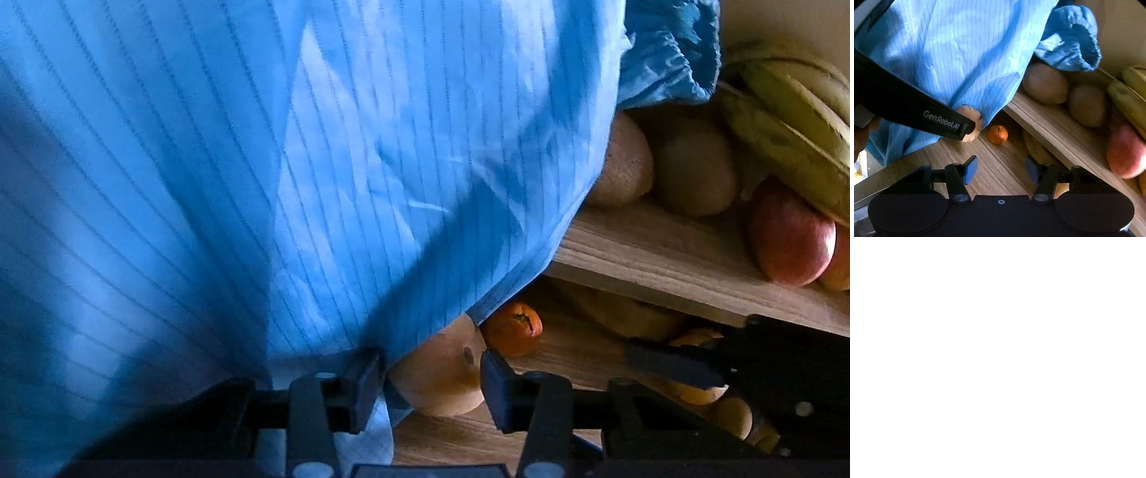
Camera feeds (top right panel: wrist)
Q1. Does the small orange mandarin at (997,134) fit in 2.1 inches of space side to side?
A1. Yes.

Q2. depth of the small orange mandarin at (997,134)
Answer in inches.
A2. Approx. 7.5 inches.

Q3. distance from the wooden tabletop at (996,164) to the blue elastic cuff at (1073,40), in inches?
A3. Approx. 7.2 inches.

